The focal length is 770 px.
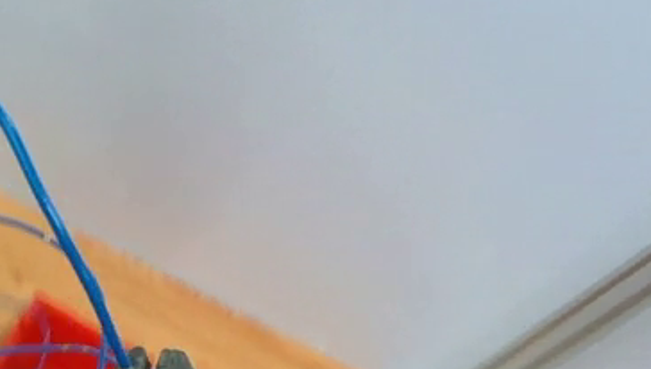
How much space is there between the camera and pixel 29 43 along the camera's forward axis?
66.0 centimetres

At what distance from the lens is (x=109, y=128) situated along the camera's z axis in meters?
0.703

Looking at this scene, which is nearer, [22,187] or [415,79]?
[415,79]

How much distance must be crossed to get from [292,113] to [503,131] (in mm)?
169

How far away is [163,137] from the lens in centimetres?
70.0

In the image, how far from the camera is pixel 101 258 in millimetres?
778

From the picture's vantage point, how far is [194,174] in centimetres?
72.2

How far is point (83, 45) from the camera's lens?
2.145 feet

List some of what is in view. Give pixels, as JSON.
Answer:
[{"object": "cables", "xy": [29, 174]}]

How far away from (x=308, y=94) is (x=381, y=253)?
180mm

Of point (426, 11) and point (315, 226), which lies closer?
point (426, 11)

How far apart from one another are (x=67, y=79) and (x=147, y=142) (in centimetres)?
9.2

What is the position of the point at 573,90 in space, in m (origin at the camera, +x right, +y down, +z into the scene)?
(0.179, -0.067, 0.621)

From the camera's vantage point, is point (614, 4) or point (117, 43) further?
point (117, 43)

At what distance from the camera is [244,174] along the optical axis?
0.714m

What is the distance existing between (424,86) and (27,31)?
33.8 cm

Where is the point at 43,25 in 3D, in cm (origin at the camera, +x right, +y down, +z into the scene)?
(-24.2, -13.7, 64.6)

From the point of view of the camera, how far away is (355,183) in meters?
0.701
